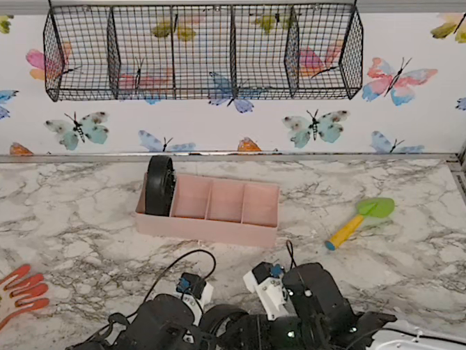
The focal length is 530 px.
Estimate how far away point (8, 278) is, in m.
1.003
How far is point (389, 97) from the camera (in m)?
1.161
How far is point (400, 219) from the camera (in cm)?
112.6
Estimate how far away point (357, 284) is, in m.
1.023
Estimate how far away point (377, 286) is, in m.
1.018
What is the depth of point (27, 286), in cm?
99.9
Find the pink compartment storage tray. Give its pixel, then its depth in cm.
(214, 208), 114.4 cm
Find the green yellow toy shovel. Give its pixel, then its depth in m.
(374, 208), 1.117 m
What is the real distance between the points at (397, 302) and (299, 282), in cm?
38.7
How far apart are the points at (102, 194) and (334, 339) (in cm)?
64.7
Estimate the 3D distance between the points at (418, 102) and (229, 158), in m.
0.439
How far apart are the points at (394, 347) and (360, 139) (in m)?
0.740
